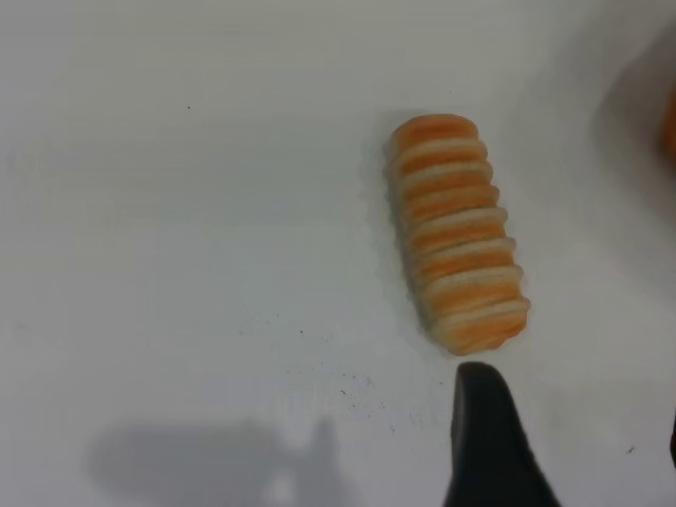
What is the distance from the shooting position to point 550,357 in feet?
1.173

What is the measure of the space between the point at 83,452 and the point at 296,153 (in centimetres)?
18.9

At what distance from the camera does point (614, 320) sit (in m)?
0.374

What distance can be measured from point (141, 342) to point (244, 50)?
18.4cm

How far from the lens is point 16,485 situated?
0.286 meters

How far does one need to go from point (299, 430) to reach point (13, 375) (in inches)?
5.32

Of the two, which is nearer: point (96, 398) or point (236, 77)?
point (96, 398)

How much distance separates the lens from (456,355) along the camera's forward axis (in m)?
0.334

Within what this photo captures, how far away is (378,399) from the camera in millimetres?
331

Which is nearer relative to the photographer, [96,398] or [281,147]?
[96,398]

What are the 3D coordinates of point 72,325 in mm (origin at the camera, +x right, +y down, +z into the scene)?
(-131, 31, 314)

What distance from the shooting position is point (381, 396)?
1.090 feet

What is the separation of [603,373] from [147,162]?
275 mm

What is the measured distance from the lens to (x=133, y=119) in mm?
357

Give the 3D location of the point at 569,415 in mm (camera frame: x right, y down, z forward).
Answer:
(120, 83, 348)

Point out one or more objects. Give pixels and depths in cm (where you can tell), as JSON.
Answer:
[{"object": "bread", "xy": [457, 233], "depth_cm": 31.8}, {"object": "basket", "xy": [670, 127]}]

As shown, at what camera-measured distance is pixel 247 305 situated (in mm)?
335
